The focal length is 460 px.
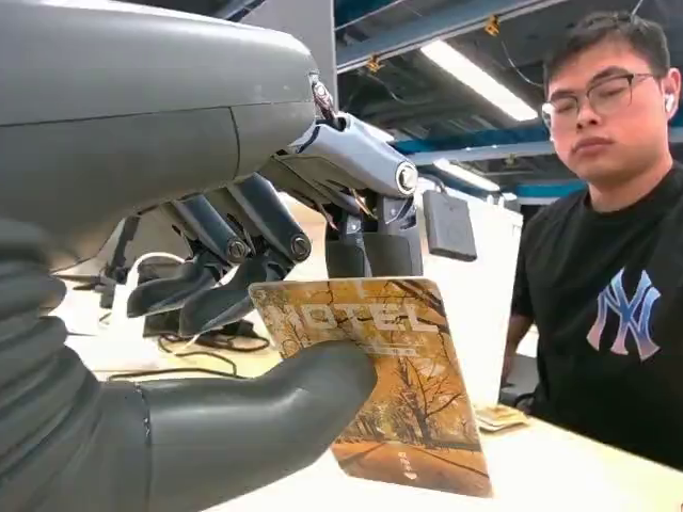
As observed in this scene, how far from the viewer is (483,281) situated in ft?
1.83

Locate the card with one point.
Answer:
(391, 374)

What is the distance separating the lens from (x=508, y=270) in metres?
0.58

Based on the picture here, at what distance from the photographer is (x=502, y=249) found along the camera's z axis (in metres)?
0.57

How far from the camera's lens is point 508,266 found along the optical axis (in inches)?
22.71
